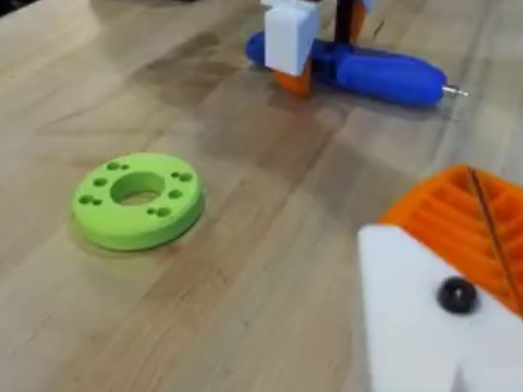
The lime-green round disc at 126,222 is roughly 88 mm across.
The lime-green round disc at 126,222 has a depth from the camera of 375 mm.
